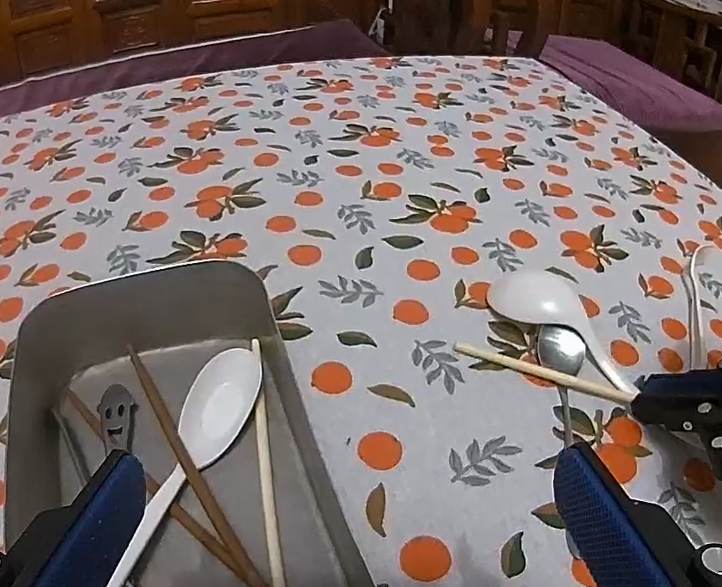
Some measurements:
[INFO] the orange-patterned tablecloth at x=353, y=168 depth: 43 cm
[INFO] the chopstick at x=542, y=370 depth: 27 cm
[INFO] the metal tray at x=147, y=289 depth: 25 cm
[INFO] pixel x=312, y=116 depth: 51 cm
[INFO] pixel x=162, y=241 depth: 35 cm
